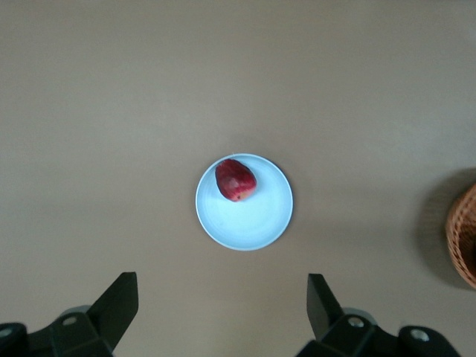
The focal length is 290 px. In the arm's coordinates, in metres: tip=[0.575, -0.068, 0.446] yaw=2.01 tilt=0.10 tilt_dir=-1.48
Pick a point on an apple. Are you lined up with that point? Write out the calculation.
Apple: at (236, 180)
Where the gripper would land: (255, 200)
Gap right in the picture ≈ -0.030 m
Gap up in the picture ≈ 0.045 m
Picture right, in the arm's axes = (cos(yaw), sin(yaw)) = (cos(2.01), sin(2.01)) = (-0.425, 0.905)
Picture up, in the arm's axes = (-sin(yaw), cos(yaw)) = (-0.905, -0.425)
Move = gap right * picture right + gap up * picture up = -0.030 * (-0.425, 0.905) + 0.045 * (-0.905, -0.425) = (-0.028, -0.046) m
Target = tip + move = (0.575, -0.068) + (-0.028, -0.046) = (0.547, -0.114) m
Distance to move = sqrt((-0.028)^2 + (-0.046)^2) = 0.054 m
Lined up (within 0.02 m)? 0.054 >= 0.02, so no
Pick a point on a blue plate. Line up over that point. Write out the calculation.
Blue plate: at (249, 216)
Where the gripper would land: (255, 200)
Gap right in the picture ≈ -0.013 m
Gap up in the picture ≈ -0.034 m
Picture right, in the arm's axes = (cos(yaw), sin(yaw)) = (cos(2.01), sin(2.01)) = (-0.425, 0.905)
Picture up, in the arm's axes = (-sin(yaw), cos(yaw)) = (-0.905, -0.425)
Move = gap right * picture right + gap up * picture up = -0.013 * (-0.425, 0.905) + (-0.034) * (-0.905, -0.425) = (0.036, 0.003) m
Target = tip + move = (0.575, -0.068) + (0.036, 0.003) = (0.611, -0.065) m
Distance to move = sqrt(0.036^2 + 0.003^2) = 0.036 m
Lined up before moving (within 0.02 m)? 0.036 >= 0.02, so no
